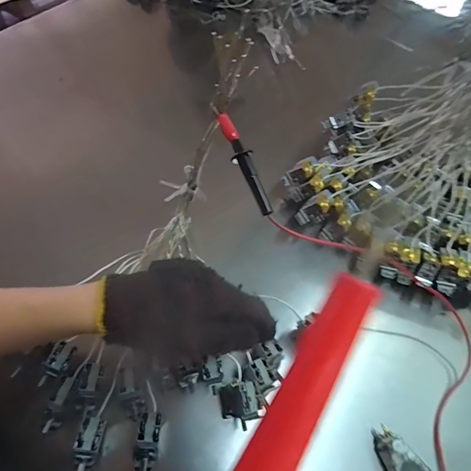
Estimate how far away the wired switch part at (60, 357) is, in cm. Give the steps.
Endpoints: (68, 342), (50, 375)
True size ~ 4.2 cm
Apparent size = sqrt((68 - 50)**2 + (375 - 342)**2) = 38 px
Focal length ~ 330 px
Distance from the camera = focal length * true size / apparent size = 330 * 4.2 / 38 = 36.5 cm
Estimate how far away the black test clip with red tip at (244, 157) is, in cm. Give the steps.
Endpoints: (225, 113), (262, 215)
True size ~ 11.9 cm
Apparent size = sqrt((262 - 225)**2 + (215 - 113)**2) = 109 px
Distance from the camera = focal length * true size / apparent size = 330 * 11.9 / 109 = 36.0 cm
